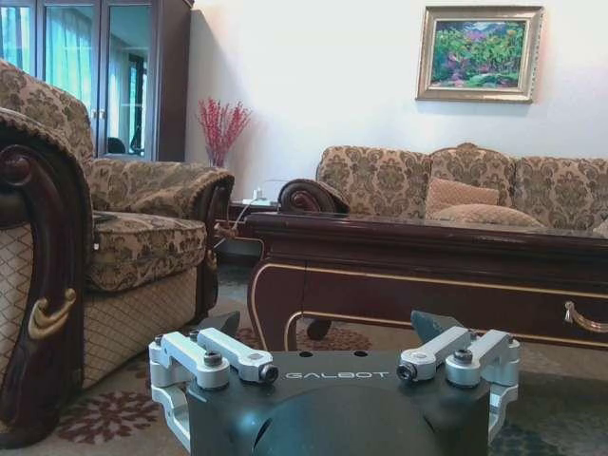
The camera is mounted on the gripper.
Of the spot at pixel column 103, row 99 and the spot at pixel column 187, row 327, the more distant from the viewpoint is the spot at pixel column 103, row 99.
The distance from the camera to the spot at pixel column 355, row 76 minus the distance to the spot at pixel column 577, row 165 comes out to 0.48 m.
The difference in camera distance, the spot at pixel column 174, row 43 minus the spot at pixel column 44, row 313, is 2.02 m.
